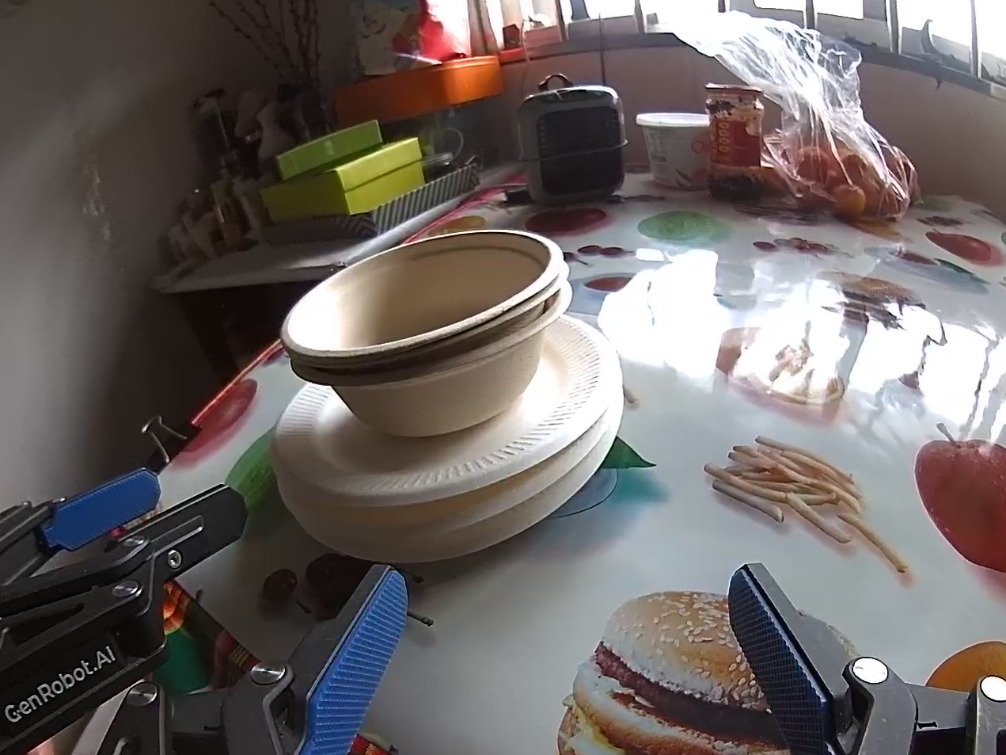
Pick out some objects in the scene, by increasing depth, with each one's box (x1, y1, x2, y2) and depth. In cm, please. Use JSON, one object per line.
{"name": "white paper plate", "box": [276, 391, 624, 537], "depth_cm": 16.8}
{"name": "white paper plate", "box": [298, 410, 621, 564], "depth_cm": 17.2}
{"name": "beige paper bowl", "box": [316, 282, 571, 437], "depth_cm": 18.3}
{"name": "white paper plate", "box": [271, 317, 621, 506], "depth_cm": 21.2}
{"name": "beige paper bowl", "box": [281, 231, 564, 371], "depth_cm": 24.9}
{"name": "glass jar", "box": [706, 84, 764, 200], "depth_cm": 40.4}
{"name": "clear plastic fruit bag", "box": [674, 11, 920, 220], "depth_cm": 41.5}
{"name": "black portable speaker", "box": [518, 74, 626, 204], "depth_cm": 45.2}
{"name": "white plastic tub", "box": [636, 112, 709, 190], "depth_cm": 48.4}
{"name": "green box", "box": [275, 120, 382, 181], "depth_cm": 52.2}
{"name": "green box", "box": [261, 138, 424, 223], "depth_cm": 55.0}
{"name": "orange box", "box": [333, 55, 503, 127], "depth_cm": 61.0}

